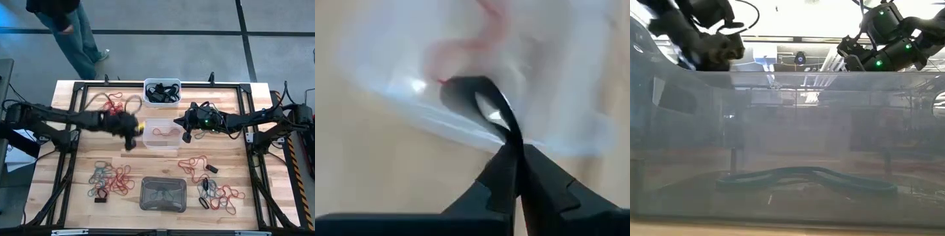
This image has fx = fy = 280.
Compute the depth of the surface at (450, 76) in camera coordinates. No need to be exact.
22 centimetres
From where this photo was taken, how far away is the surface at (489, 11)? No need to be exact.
24 centimetres
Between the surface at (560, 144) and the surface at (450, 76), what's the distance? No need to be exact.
10 centimetres
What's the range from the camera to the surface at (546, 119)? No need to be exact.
22 centimetres
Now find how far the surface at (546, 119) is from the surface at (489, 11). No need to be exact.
11 centimetres
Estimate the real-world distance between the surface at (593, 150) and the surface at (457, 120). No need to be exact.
11 centimetres
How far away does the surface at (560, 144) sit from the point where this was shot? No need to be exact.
21 centimetres
